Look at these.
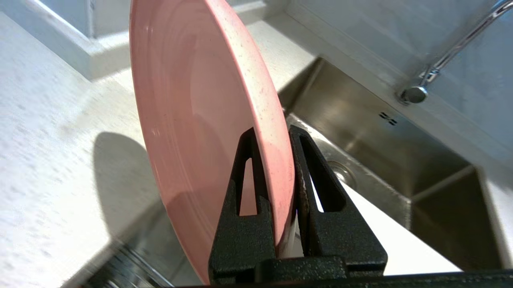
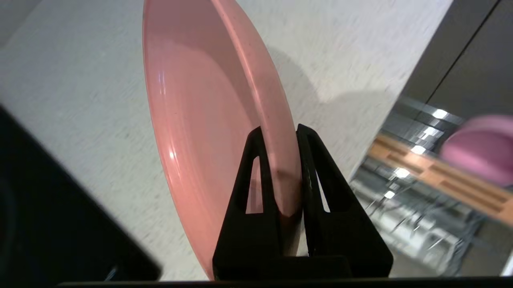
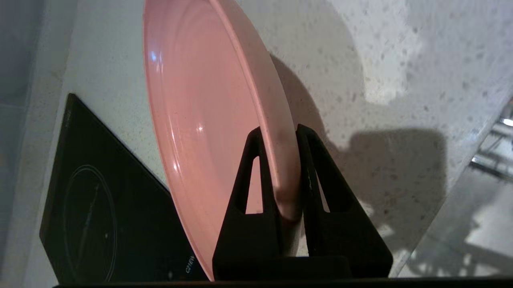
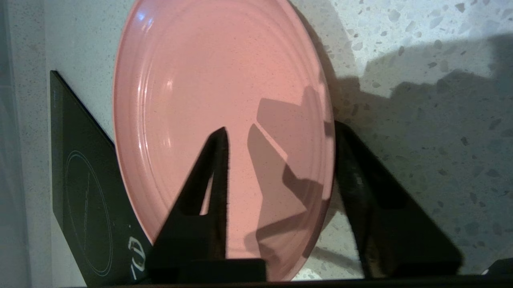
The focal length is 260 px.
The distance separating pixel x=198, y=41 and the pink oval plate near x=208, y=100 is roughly 1.6 in.
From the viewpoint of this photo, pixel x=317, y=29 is 5.0 in away.
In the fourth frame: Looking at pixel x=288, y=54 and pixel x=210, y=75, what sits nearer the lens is pixel x=288, y=54.
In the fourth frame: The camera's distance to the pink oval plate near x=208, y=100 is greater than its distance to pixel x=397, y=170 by 2.9 in.
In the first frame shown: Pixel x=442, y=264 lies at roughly 15.2 in from the camera.
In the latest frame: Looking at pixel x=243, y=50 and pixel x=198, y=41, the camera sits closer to pixel x=243, y=50.
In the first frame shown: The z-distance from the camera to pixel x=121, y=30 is 14.5 in.
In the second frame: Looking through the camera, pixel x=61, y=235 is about 12.1 in away.
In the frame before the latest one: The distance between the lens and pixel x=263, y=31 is 9.1 in.
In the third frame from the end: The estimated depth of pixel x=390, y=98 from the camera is 9.5 in.
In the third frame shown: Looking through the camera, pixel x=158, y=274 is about 11.7 in away.
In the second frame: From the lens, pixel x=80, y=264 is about 11.3 in away.
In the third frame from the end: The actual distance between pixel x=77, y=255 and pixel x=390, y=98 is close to 14.5 in.
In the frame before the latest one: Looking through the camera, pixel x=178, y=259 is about 11.0 in away.
